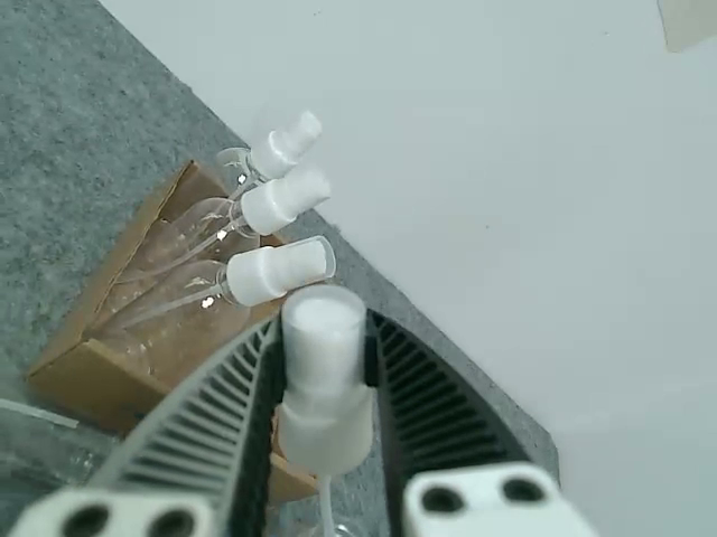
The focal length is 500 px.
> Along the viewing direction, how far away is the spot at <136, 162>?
309 mm
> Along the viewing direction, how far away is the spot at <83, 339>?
203 mm
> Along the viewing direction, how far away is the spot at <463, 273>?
562 mm
